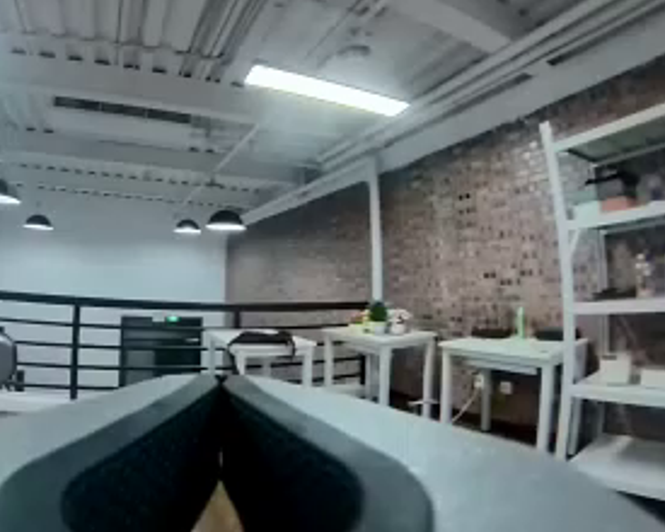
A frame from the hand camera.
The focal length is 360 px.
The spot at pixel <129, 35> further away than the spot at pixel <158, 218>?
No.
Which sits closer to the camera, the spot at pixel <368, 201> or the spot at pixel <431, 107>, in this frame?
The spot at pixel <431, 107>.
Compute the depth of the spot at pixel <351, 10> in camera coordinates. Answer in meters. A rough figure will do.
2.1 m.
So how far away from us is the spot at pixel <126, 122> in this picture, in meters? A rough figure will do.
2.9 m.
the depth at the spot at pixel <175, 83>, in meters? A rough figure will do.
2.7 m.
